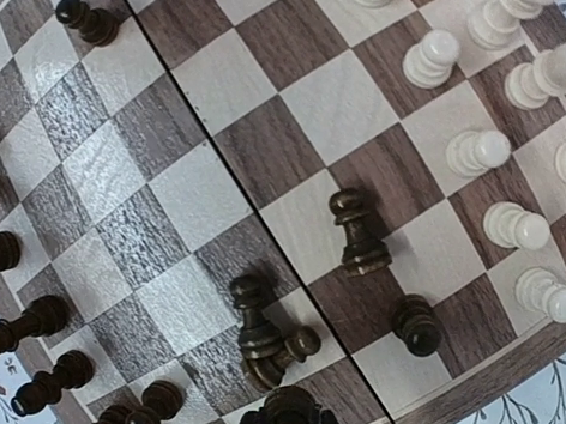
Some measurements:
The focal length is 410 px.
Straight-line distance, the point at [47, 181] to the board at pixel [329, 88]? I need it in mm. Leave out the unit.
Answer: 119
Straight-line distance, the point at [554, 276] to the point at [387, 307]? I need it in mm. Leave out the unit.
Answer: 63
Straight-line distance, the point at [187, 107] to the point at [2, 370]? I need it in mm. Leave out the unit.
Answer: 197
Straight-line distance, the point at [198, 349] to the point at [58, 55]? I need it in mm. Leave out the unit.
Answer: 134
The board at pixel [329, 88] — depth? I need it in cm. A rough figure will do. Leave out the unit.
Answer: 13
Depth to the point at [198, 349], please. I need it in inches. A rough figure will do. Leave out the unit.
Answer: 6
